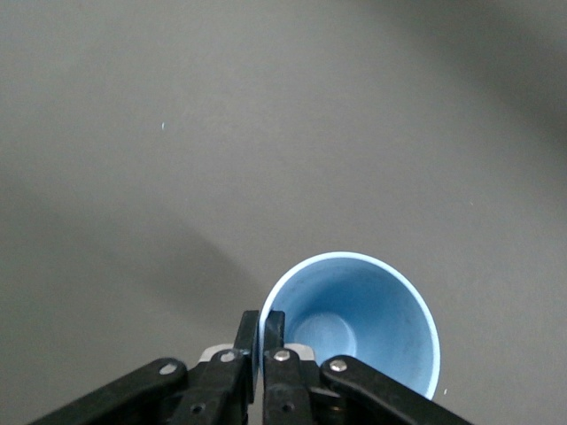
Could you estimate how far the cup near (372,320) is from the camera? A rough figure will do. 19 cm.
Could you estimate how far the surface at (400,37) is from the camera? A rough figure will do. 41 cm.
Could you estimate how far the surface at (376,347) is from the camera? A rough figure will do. 19 cm.
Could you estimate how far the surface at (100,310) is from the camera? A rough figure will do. 38 cm.
